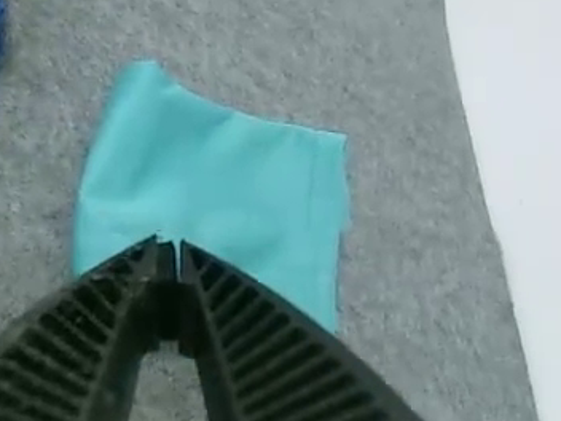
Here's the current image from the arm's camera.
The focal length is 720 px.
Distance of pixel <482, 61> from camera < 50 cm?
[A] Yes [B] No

[B]

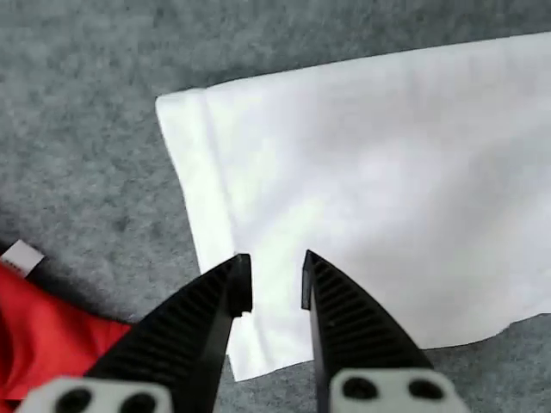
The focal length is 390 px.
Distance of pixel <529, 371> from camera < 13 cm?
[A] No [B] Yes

[A]

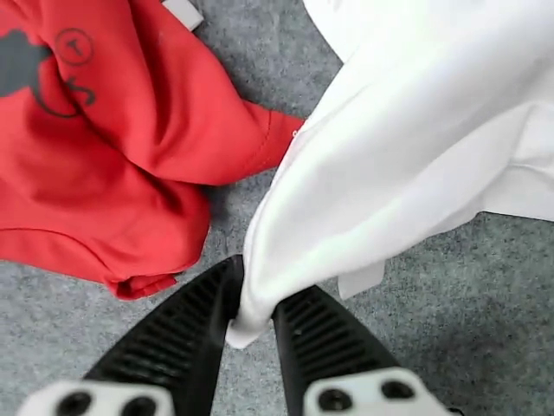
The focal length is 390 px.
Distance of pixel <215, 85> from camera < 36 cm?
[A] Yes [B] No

[A]

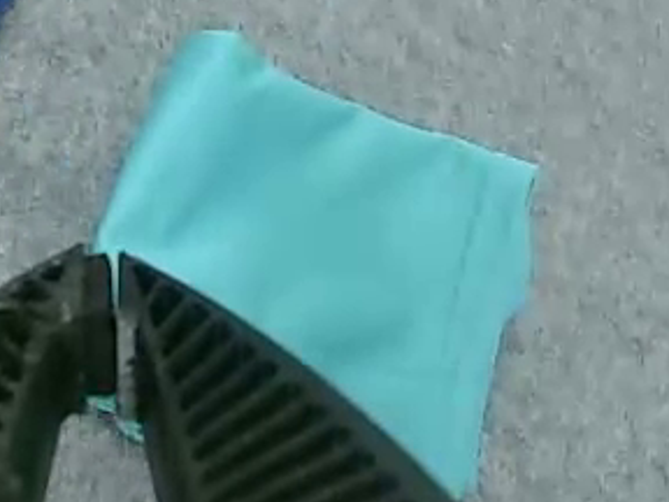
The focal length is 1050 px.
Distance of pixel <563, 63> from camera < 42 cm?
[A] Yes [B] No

[B]

